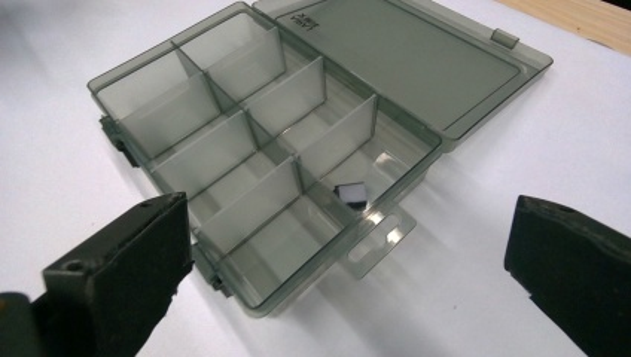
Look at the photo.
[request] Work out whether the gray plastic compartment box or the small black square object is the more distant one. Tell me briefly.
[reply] The gray plastic compartment box lies farther out.
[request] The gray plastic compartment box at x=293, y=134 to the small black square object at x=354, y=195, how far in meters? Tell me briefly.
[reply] They're about 0.068 metres apart.
